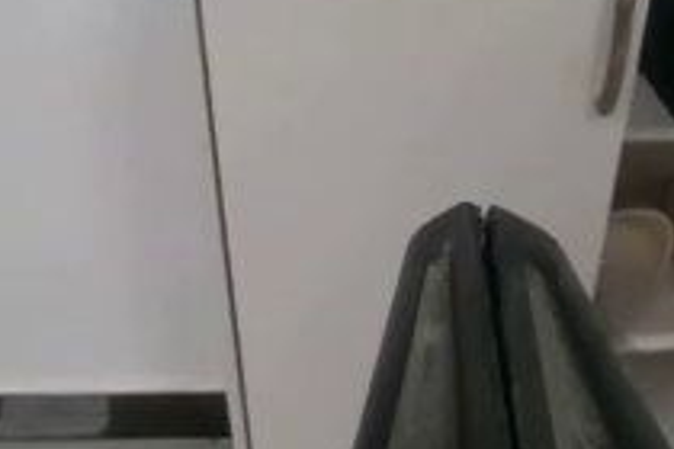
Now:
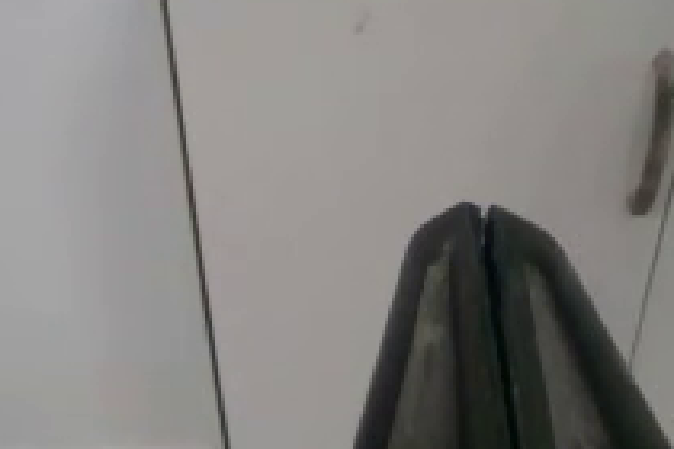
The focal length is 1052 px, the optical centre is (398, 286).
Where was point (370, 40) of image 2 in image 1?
out of view
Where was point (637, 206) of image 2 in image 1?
[601, 109]
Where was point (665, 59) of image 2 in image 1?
out of view
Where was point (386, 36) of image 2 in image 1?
out of view
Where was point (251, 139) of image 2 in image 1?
[264, 44]
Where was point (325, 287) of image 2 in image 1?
[328, 185]
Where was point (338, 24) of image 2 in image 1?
out of view
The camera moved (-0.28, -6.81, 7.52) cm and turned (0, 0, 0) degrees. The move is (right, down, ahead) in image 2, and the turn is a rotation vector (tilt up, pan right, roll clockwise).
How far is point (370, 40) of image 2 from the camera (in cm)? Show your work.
In image 1: out of view, so can't triangulate
Estimated depth ≈ 52.5 cm
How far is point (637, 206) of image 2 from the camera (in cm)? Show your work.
In image 1: (601, 109)
Lens distortion: small
With the camera's turn undone = (601, 109) rotated by (0, 0, 0) degrees = (601, 109)
Shift in y = 109 − 206 = -97 px
Pixels from centre = 109 − 286 = -177 px
Depth = (focal length × move down − pixels from centre × move ahead) ÷ shift = (1052 × (-6.81) − (-177) × 7.52) ÷ (-97) = (-7164.12 − (-1331.04)) ÷ (-97) = -5833.08 ÷ (-97) = 60.1 cm
